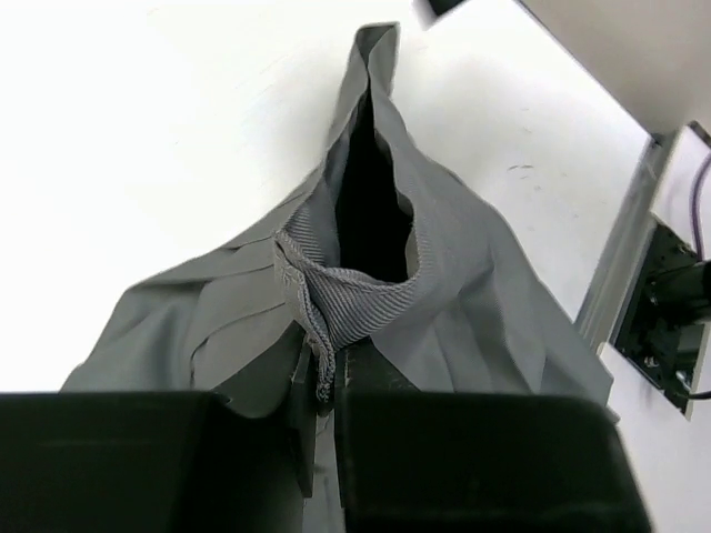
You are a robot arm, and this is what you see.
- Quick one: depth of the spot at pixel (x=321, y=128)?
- 38.8 centimetres from the camera.
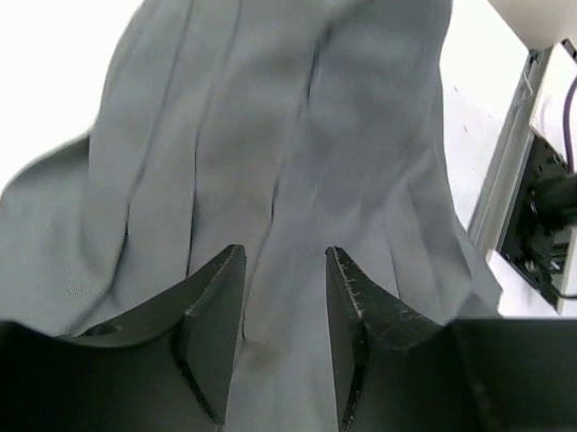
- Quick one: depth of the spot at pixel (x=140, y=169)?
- 25.8 centimetres from the camera.
